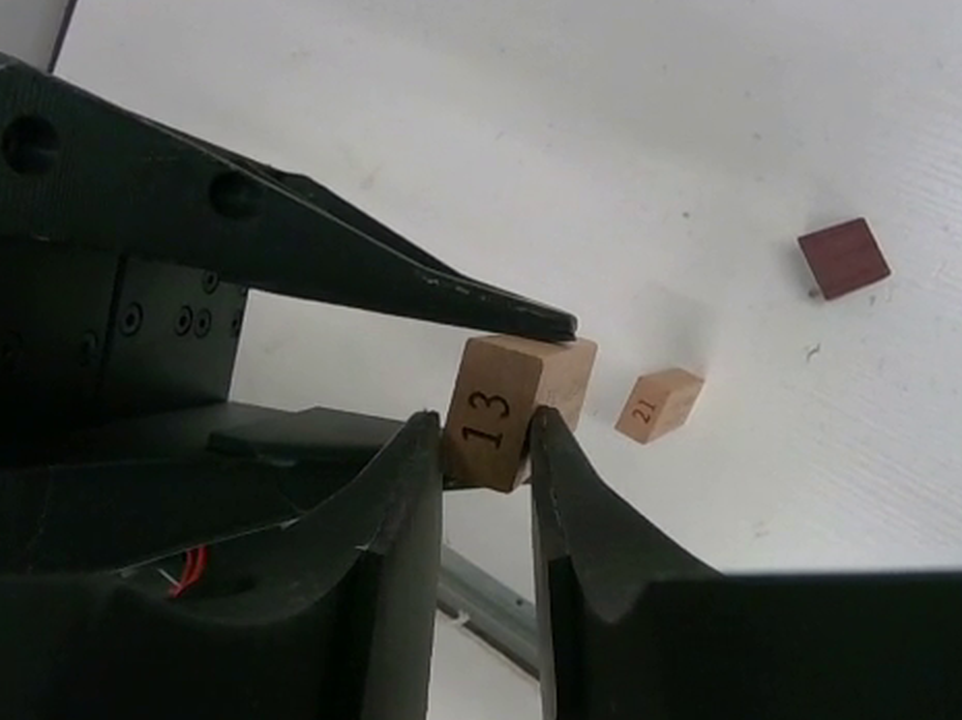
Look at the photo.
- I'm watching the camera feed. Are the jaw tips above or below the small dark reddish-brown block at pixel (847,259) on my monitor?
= below
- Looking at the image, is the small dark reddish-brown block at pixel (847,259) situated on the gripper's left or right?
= right
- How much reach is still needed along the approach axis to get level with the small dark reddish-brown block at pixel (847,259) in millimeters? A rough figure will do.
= 167
